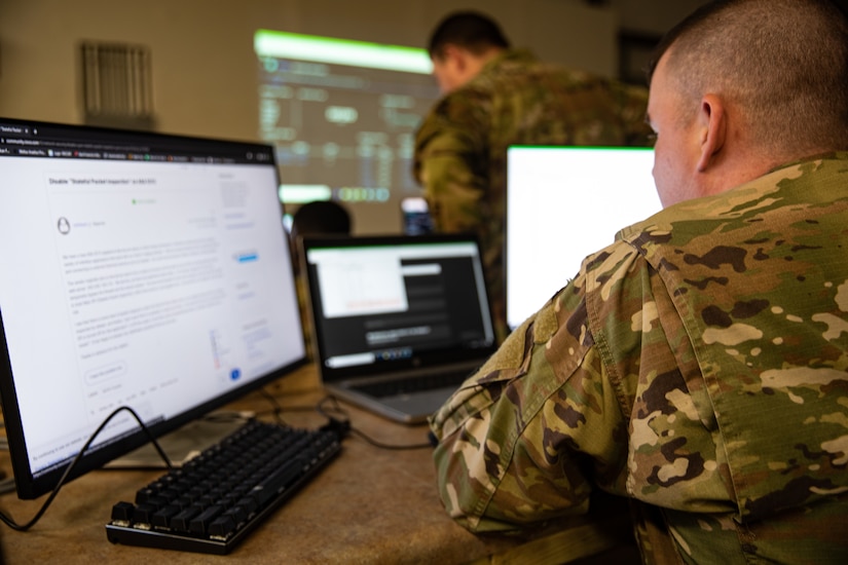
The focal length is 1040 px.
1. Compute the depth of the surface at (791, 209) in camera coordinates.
About 1.11m
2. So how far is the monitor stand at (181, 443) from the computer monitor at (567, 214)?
About 0.74m
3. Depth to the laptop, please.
About 1.77m
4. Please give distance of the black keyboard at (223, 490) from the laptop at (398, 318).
About 0.61m
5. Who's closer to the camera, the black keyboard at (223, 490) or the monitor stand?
The black keyboard
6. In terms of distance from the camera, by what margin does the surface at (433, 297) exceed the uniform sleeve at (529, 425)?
About 0.67m
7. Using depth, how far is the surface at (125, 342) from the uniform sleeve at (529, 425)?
About 0.51m
